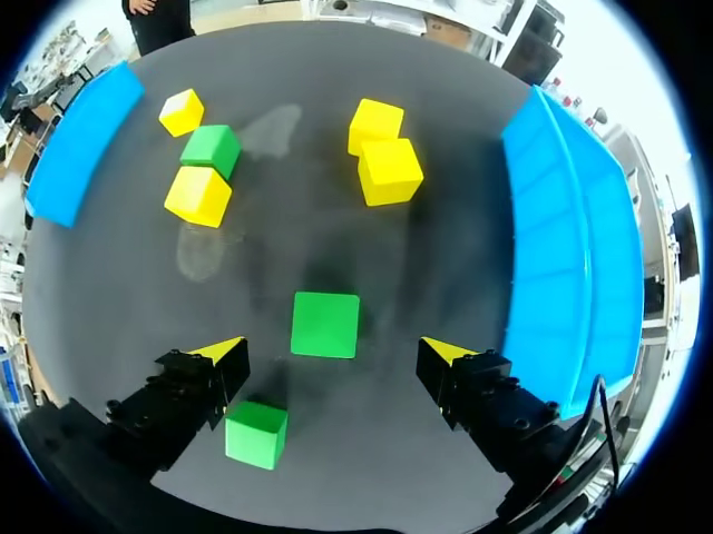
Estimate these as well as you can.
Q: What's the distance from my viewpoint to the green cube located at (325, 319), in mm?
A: 101 millimeters
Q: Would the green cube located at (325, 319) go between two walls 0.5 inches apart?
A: nope
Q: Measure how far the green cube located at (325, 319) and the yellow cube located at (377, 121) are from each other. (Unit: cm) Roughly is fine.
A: 12 centimeters
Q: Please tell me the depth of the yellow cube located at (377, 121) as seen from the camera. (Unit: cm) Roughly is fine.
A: 12 centimeters
